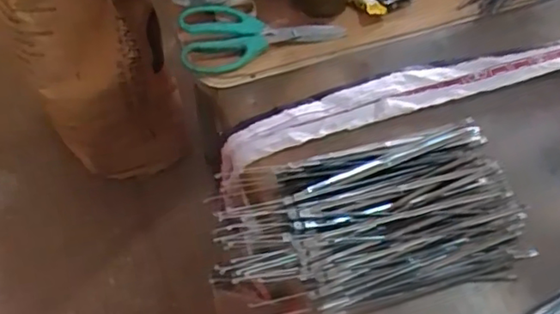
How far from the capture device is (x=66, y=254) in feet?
4.042

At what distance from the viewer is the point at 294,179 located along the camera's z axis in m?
0.533

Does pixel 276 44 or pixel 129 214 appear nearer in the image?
pixel 276 44

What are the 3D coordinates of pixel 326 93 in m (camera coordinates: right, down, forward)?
(0.047, -0.065, 0.611)

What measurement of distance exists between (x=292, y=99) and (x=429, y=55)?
0.538ft

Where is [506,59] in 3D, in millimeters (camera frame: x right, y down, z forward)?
(242, -105, 650)

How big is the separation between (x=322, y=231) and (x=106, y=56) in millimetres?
744

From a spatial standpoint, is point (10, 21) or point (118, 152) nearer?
point (10, 21)

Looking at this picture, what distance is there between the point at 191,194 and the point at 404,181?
2.676 feet

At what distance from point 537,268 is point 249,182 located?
0.248 m

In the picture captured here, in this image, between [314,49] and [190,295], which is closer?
[314,49]

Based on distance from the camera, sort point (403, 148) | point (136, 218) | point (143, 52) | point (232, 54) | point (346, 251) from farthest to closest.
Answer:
point (136, 218) → point (143, 52) → point (232, 54) → point (403, 148) → point (346, 251)

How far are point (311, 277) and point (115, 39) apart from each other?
74.1cm

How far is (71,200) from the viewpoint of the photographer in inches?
51.01

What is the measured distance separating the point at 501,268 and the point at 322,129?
202 mm

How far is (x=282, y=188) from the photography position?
0.536 metres

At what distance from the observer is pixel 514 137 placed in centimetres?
58.3

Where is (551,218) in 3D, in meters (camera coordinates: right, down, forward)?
(0.228, 0.051, 0.516)

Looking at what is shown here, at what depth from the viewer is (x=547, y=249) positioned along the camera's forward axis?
19.78 inches

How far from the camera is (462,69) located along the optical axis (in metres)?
0.638

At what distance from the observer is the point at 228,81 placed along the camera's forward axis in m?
0.641

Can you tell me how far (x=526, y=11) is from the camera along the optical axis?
0.711 m

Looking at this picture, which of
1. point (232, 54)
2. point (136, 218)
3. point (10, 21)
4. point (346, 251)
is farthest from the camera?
point (136, 218)
